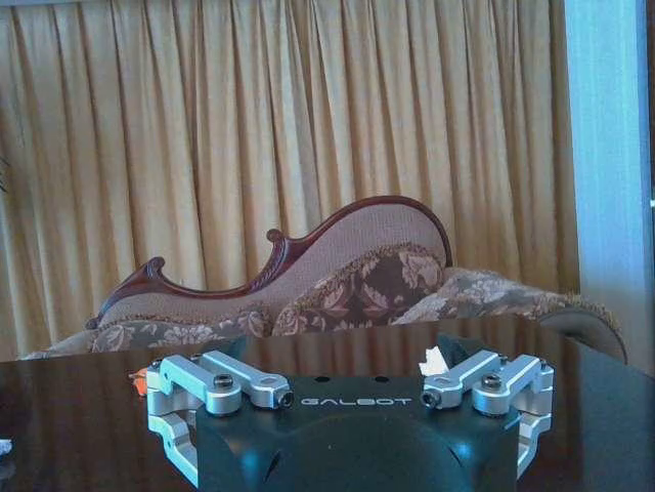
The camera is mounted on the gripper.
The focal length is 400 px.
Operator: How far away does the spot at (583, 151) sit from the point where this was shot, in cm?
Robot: 193.5 centimetres
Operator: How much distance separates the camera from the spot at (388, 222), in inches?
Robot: 71.8 inches
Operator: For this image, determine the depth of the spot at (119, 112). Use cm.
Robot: 230.7 centimetres
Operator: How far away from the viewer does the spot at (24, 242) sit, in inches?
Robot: 91.9 inches
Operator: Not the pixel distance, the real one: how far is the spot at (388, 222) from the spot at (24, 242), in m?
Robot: 2.122 metres
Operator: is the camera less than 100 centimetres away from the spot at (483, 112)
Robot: no
